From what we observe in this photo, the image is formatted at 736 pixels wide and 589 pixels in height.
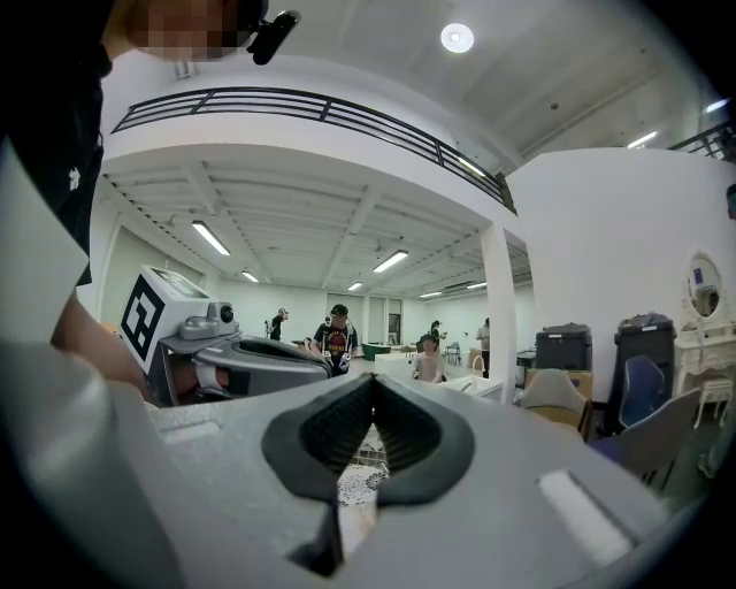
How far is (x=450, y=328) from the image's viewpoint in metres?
5.69

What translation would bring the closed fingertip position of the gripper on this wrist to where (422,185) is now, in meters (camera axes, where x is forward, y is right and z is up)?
(1.293, 0.450, 0.989)

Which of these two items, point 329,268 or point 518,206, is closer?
point 518,206

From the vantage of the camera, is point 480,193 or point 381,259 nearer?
point 480,193

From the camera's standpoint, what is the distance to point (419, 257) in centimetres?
362.5

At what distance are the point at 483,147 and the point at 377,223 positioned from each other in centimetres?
346.2

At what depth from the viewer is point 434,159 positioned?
1.90 meters

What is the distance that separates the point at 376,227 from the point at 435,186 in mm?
1203

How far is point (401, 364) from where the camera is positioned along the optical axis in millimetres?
4048

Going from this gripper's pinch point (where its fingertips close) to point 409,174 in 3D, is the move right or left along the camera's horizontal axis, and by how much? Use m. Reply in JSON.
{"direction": "right", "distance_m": 0.332}

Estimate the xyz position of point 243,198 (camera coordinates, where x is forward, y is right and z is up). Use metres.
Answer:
(1.722, -1.638, 1.141)

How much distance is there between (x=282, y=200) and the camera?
1.86 meters

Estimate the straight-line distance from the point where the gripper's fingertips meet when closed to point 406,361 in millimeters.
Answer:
4433

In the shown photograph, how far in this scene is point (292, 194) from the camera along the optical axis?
178.5cm

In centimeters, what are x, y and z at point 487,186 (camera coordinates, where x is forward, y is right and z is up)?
(227.1, 184.0, 166.1)

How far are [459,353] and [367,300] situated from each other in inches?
142.16

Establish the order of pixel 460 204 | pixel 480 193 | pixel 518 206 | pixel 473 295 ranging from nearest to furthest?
pixel 460 204 < pixel 480 193 < pixel 518 206 < pixel 473 295

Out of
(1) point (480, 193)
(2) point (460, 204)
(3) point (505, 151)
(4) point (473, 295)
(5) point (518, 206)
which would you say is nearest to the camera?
(2) point (460, 204)

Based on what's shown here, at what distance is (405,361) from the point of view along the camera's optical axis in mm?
4079

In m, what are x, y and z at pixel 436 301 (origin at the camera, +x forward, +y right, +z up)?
(5.960, 2.244, -0.459)

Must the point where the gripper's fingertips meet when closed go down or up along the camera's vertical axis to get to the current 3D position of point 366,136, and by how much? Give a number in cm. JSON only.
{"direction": "up", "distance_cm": 144.9}

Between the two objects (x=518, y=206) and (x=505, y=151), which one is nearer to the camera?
(x=518, y=206)

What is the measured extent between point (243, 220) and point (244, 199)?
1.839 feet

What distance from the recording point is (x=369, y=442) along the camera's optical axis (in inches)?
45.03

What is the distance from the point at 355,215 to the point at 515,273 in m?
4.50

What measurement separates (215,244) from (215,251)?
1.63 metres

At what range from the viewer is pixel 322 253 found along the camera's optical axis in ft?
11.38
